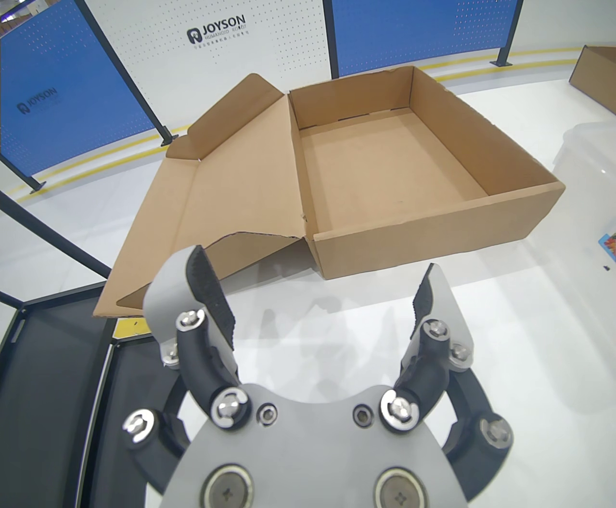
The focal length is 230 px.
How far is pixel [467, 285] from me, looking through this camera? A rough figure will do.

Roughly 20 centimeters.

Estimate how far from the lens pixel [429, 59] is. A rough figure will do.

Roughly 177 centimeters.

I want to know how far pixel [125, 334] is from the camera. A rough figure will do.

Roughly 23 centimeters.

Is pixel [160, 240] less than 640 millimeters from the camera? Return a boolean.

True

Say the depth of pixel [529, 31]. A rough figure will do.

Roughly 158 centimeters.

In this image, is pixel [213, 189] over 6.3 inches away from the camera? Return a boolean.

True

